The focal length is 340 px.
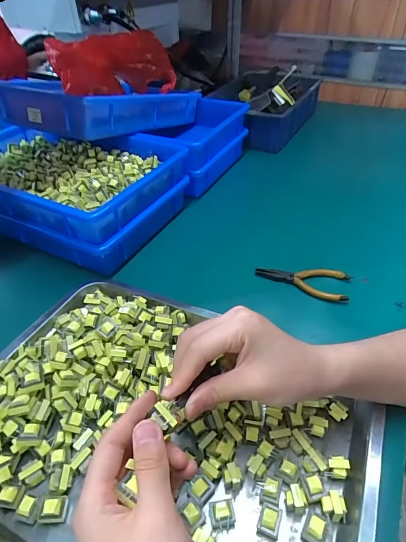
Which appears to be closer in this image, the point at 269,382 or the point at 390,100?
the point at 269,382

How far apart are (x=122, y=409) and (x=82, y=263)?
25.0cm

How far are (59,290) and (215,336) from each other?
41.4 cm

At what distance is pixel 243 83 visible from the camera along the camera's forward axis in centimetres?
96.1

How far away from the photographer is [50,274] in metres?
0.586

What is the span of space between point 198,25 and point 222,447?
4.366ft

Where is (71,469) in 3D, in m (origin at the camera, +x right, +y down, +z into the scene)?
(-0.114, 0.172, 0.298)

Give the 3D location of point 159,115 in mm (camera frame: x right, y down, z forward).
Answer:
(-85, -304, 670)

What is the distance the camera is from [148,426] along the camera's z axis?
0.228 meters

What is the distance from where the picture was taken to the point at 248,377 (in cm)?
25.5

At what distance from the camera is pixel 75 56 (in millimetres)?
586

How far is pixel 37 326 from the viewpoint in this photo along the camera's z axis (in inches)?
16.45

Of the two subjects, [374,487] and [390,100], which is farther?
[390,100]

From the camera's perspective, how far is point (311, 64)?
104.9cm

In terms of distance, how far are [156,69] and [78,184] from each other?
29.3cm

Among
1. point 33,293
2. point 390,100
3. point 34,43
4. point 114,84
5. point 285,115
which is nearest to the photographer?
point 33,293

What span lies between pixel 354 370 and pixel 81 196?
43.9 cm

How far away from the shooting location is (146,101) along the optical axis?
24.23 inches

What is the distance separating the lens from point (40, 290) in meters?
0.580

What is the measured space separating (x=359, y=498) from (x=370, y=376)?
102 millimetres

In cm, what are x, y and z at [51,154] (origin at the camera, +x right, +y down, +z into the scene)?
(-27.9, -21.4, 63.1)

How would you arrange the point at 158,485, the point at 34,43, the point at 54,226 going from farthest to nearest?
the point at 34,43 > the point at 54,226 > the point at 158,485

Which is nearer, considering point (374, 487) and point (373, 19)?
point (374, 487)
